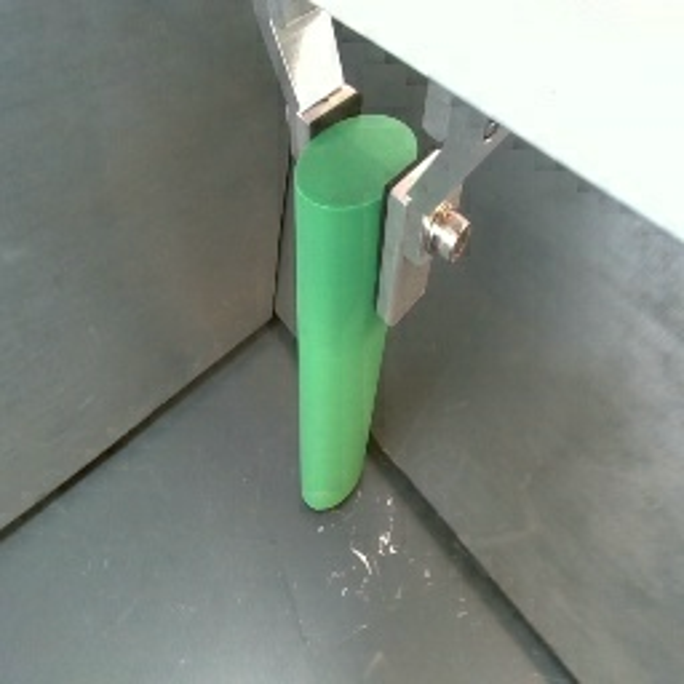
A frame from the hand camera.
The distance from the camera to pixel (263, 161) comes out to 0.29 meters.
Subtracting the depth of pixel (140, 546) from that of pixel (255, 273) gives 0.06 meters.
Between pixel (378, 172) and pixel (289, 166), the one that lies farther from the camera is pixel (289, 166).
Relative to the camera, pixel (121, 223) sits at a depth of 0.24 meters.
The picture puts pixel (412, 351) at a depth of 0.24 meters.
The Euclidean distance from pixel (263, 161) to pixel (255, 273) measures 0.06 meters.
